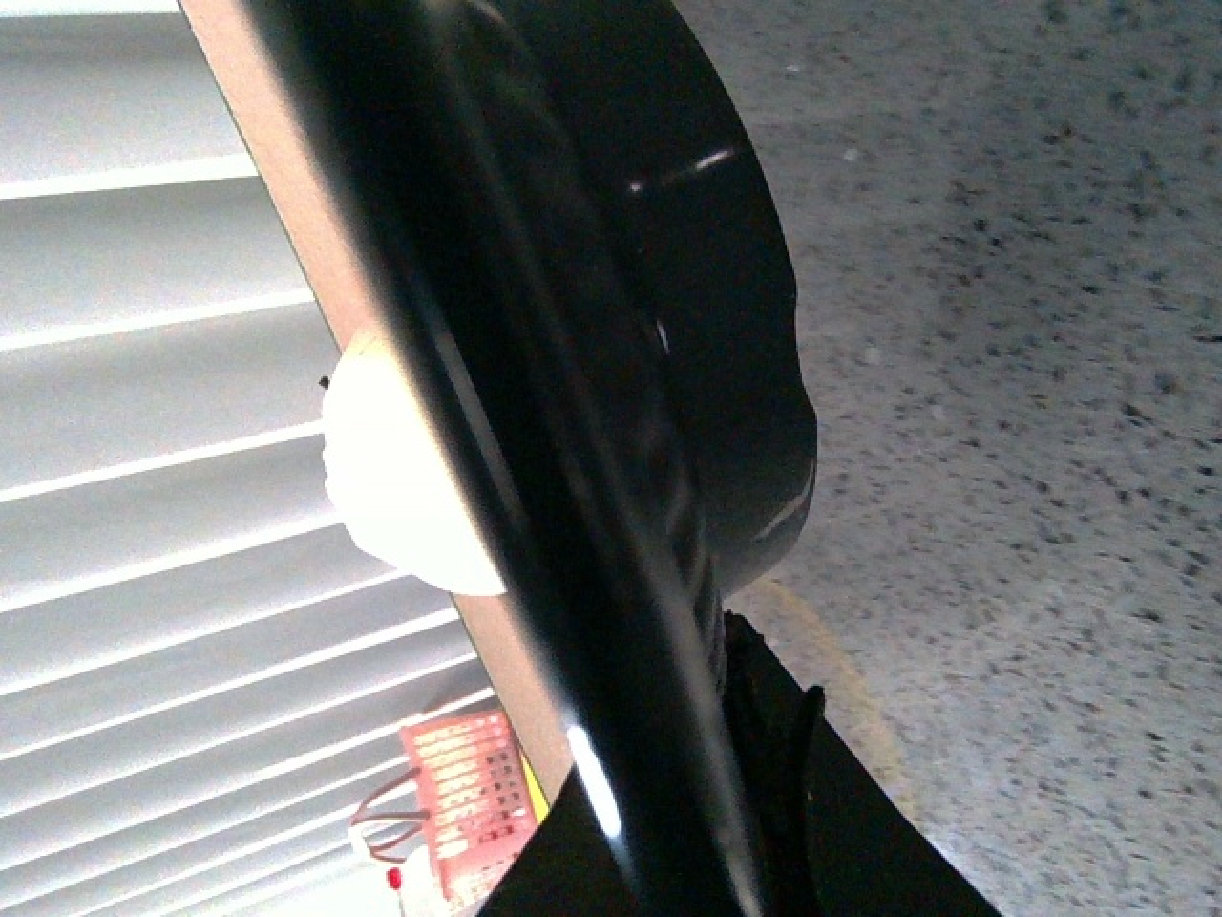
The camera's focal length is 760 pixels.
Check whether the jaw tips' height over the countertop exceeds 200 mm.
No
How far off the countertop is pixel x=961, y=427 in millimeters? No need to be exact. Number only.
0
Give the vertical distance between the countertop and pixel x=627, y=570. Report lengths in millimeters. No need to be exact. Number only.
89
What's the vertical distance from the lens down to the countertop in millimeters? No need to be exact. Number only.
104
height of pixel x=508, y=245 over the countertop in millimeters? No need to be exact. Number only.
93
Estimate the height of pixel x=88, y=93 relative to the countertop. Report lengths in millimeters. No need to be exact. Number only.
227
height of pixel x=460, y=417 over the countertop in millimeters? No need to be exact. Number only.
98
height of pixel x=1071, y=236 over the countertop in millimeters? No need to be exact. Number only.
0
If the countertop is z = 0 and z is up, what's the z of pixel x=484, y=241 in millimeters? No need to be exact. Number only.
95
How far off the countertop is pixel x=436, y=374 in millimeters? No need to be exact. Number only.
99
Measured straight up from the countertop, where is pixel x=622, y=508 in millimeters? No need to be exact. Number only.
88
